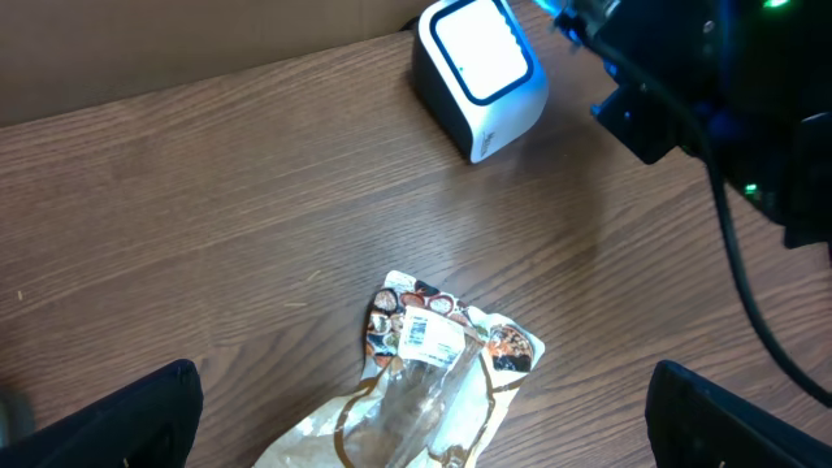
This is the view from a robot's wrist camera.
In the gripper's forward direction, the gap from the tips to the scanner located at (480,76) measures 12.0 inches.
To face the scanner located at (480,76) head-on, the hand should translate 2.0 inches to the right and 1.4 inches up.
